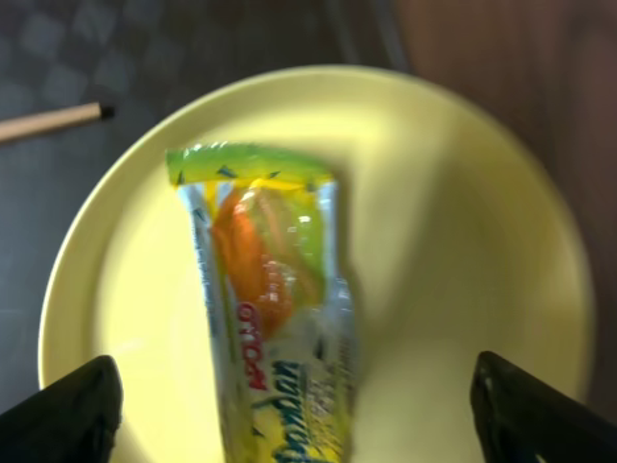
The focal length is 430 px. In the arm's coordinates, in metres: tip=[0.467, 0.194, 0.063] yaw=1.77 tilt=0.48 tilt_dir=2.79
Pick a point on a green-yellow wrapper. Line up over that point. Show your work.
Green-yellow wrapper: pixel (266, 290)
Going straight down, the gripper lands at: (243, 330)
Offset right in the picture ≈ 0.008 m
Offset up in the picture ≈ 0.014 m
Picture right, in the arm's axes = (cos(yaw), sin(yaw)) = (cos(1.77), sin(1.77)) = (-0.198, 0.980)
Picture up, in the arm's axes = (-sin(yaw), cos(yaw)) = (-0.980, -0.198)
Move = offset right × picture right + offset up × picture up = 0.008 × (-0.198, 0.980) + 0.014 × (-0.980, -0.198) = (-0.015, 0.005) m
Goal = tip + move = (0.467, 0.194) + (-0.015, 0.005) = (0.452, 0.199) m
Length of the move = √((-0.015)² + 0.005²) = 0.016 m
Lined up to begin with (within 0.02 m)? 0.016 < 0.02, so yes
